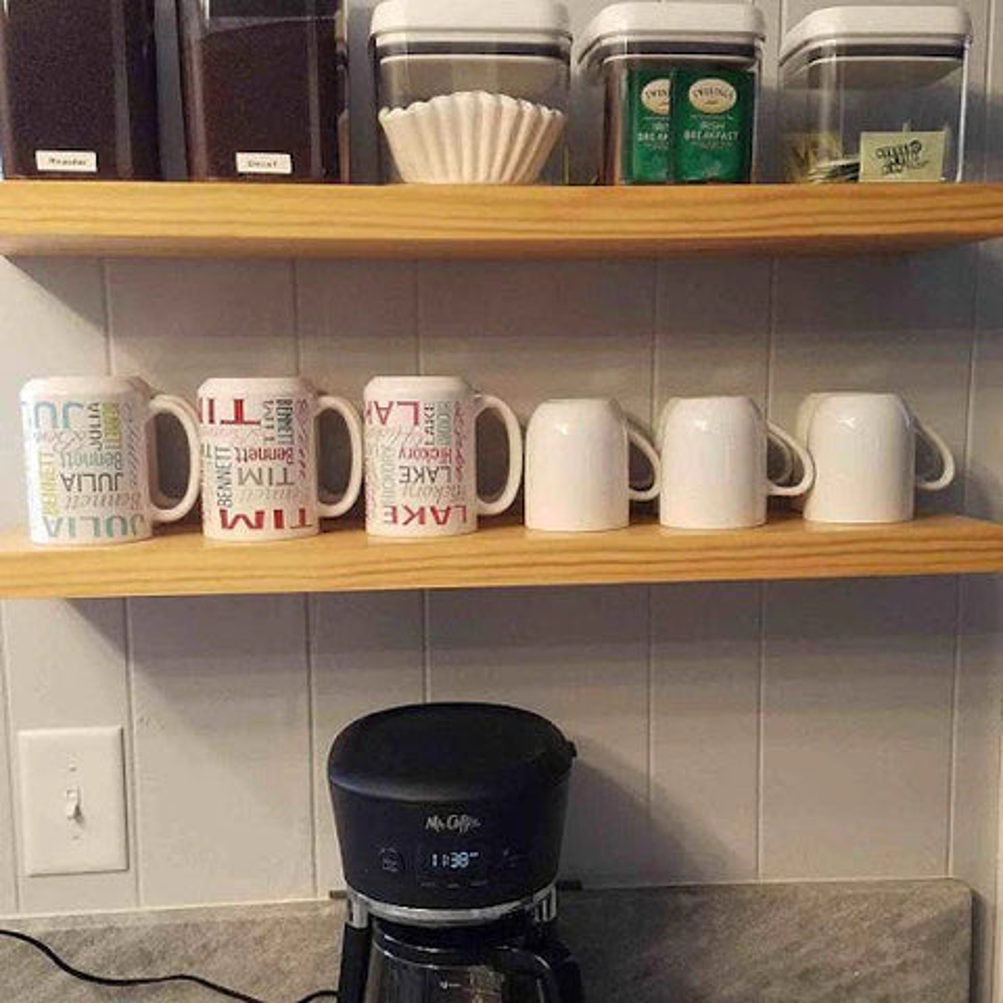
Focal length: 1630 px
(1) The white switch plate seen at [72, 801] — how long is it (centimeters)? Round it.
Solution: Roughly 12 cm
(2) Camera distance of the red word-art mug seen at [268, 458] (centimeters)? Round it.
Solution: Roughly 114 cm
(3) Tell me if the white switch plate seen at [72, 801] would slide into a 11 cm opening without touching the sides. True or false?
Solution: True
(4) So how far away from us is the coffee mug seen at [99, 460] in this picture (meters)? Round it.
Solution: Roughly 1.12 m
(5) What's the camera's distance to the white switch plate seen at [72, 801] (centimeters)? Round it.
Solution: Roughly 130 cm
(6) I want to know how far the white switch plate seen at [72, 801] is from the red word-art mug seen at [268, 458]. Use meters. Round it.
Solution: Roughly 0.36 m
